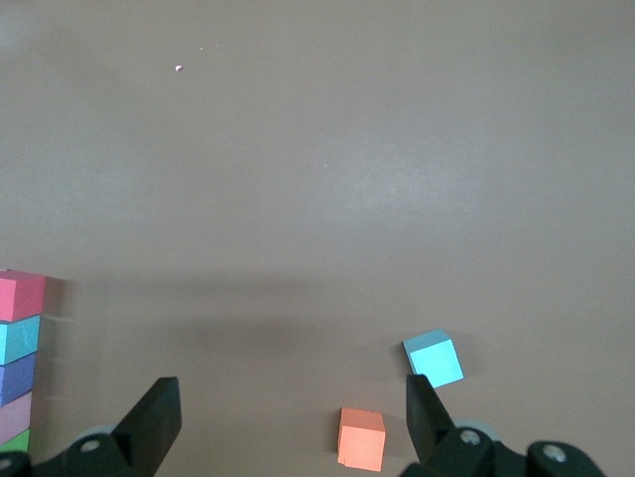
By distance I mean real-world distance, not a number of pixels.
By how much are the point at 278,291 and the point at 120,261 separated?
0.254 metres

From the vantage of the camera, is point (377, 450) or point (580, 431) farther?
point (580, 431)

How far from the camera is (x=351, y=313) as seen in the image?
1.946 feet

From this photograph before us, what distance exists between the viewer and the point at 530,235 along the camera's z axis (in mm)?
579

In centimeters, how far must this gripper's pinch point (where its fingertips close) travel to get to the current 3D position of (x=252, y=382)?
47.8

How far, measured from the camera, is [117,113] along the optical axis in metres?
0.592

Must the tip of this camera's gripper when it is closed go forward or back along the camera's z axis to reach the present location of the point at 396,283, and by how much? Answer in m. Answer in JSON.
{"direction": "forward", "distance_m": 0.425}

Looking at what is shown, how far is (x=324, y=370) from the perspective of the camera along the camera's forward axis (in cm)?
59.8

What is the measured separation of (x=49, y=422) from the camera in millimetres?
617

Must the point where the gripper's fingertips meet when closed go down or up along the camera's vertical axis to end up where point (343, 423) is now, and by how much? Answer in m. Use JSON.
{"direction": "down", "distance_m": 0.207}

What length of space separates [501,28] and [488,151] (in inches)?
7.20

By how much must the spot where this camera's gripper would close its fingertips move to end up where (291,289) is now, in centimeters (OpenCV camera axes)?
(-3.4, 1.7, 43.1)

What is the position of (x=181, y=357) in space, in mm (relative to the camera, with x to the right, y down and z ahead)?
(-220, 185, 605)

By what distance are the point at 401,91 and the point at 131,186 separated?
440 mm

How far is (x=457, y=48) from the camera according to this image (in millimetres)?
570

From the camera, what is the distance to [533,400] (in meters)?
0.589

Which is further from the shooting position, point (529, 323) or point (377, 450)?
point (529, 323)

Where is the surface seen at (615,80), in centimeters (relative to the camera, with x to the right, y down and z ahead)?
(43.8, -23.5, 56.4)

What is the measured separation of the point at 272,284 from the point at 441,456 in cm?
50.8

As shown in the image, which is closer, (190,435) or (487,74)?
(487,74)

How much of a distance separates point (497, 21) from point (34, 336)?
862mm

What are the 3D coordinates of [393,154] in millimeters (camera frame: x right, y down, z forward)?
(111, -129, 580)

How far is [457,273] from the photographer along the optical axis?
585 mm

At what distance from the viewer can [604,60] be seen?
1.846 feet

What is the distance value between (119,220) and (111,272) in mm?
84
